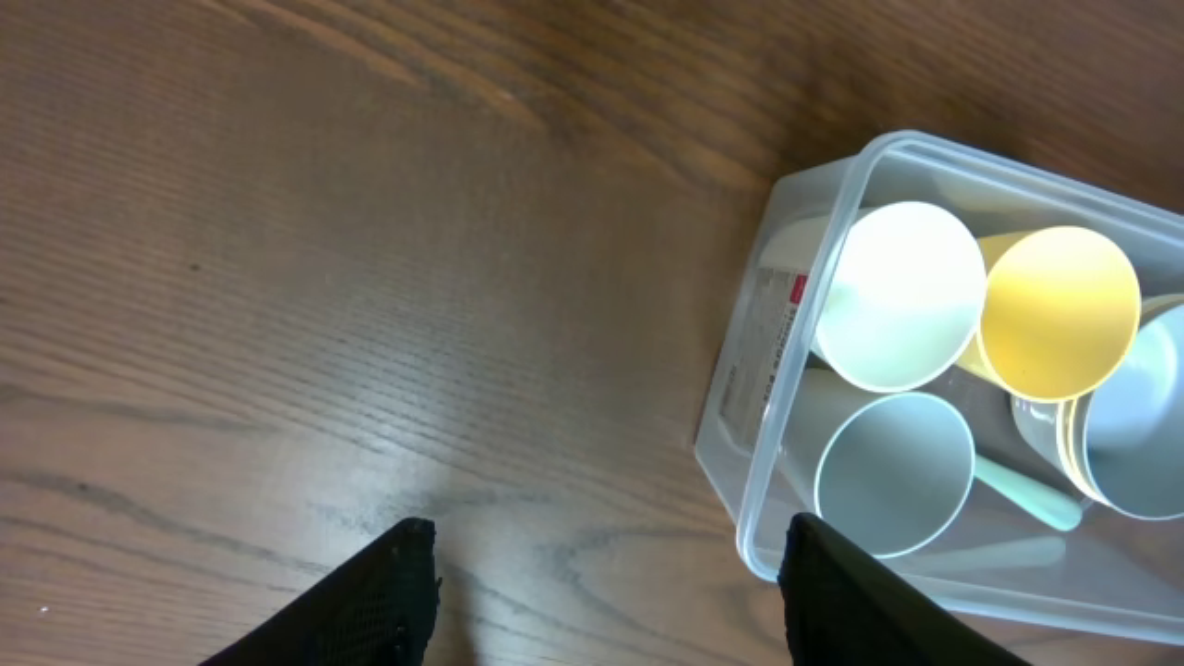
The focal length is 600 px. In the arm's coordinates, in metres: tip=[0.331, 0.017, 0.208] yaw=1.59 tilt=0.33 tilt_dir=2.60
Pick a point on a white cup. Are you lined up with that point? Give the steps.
White cup: at (877, 450)
Going straight down, the gripper lands at: (518, 324)
Error right in the picture ~ 0.169 m
Error up in the picture ~ -0.055 m
Picture right, in the arm's axes = (cos(yaw), sin(yaw)) = (cos(1.59), sin(1.59)) = (-0.019, 1.000)
Picture up, in the arm's axes = (-sin(yaw), cos(yaw)) = (-1.000, -0.019)
Move = error right * picture right + error up * picture up = 0.169 * (-0.019, 1.000) + (-0.055) * (-1.000, -0.019) = (0.052, 0.170) m
Target = tip + move = (0.331, 0.017) + (0.052, 0.170) = (0.383, 0.187) m
Length of the move = sqrt(0.052**2 + 0.170**2) = 0.178 m
Lined up (within 0.02 m)? 0.178 >= 0.02, so no
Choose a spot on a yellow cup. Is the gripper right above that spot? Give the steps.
Yellow cup: at (1059, 326)
Going straight down, the gripper lands at: (518, 324)
Error right in the picture ~ 0.237 m
Error up in the picture ~ 0.008 m
Picture right, in the arm's axes = (cos(yaw), sin(yaw)) = (cos(1.59), sin(1.59)) = (-0.019, 1.000)
Picture up, in the arm's axes = (-sin(yaw), cos(yaw)) = (-1.000, -0.019)
Move = error right * picture right + error up * picture up = 0.237 * (-0.019, 1.000) + 0.008 * (-1.000, -0.019) = (-0.013, 0.237) m
Target = tip + move = (0.331, 0.017) + (-0.013, 0.237) = (0.318, 0.254) m
Length of the move = sqrt((-0.013)**2 + 0.237**2) = 0.237 m
Lined up (within 0.02 m)? 0.237 >= 0.02, so no
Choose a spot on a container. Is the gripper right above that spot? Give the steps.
Container: at (1092, 579)
Going straight down, the gripper lands at: (518, 324)
Error right in the picture ~ 0.324 m
Error up in the picture ~ -0.148 m
Picture right, in the arm's axes = (cos(yaw), sin(yaw)) = (cos(1.59), sin(1.59)) = (-0.019, 1.000)
Picture up, in the arm's axes = (-sin(yaw), cos(yaw)) = (-1.000, -0.019)
Move = error right * picture right + error up * picture up = 0.324 * (-0.019, 1.000) + (-0.148) * (-1.000, -0.019) = (0.142, 0.327) m
Target = tip + move = (0.331, 0.017) + (0.142, 0.327) = (0.473, 0.344) m
Length of the move = sqrt(0.142**2 + 0.327**2) = 0.357 m
Lined up (within 0.02 m)? 0.357 >= 0.02, so no
